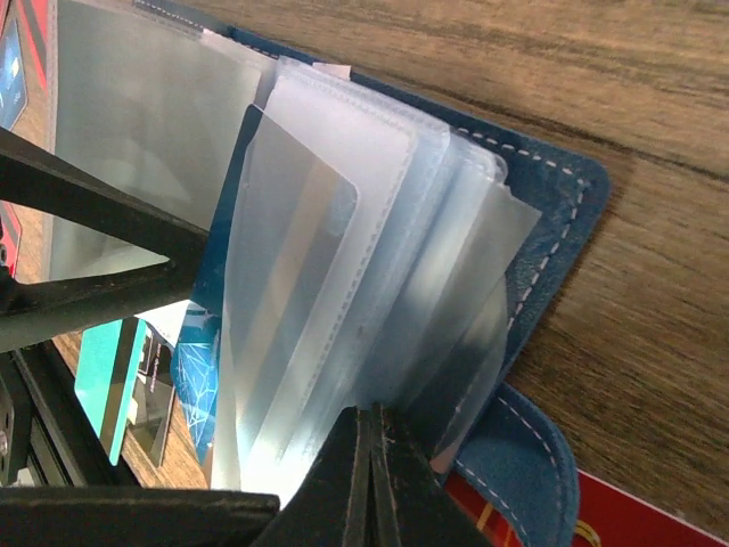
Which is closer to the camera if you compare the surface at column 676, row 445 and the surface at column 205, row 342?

The surface at column 676, row 445

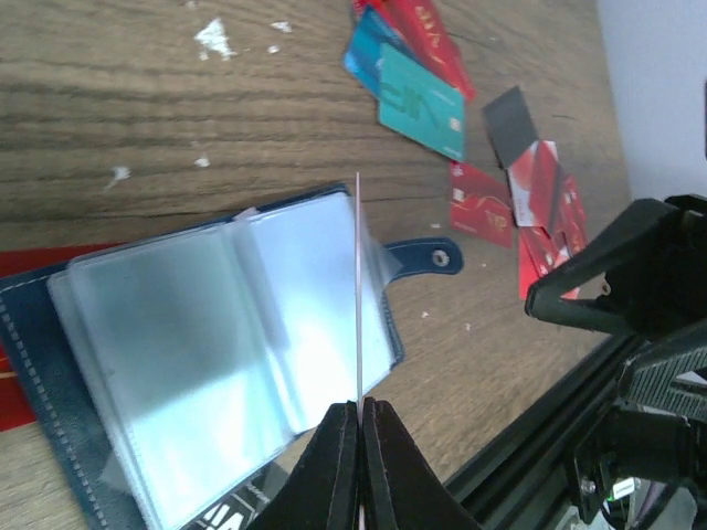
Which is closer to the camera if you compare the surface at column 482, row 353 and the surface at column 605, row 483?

The surface at column 482, row 353

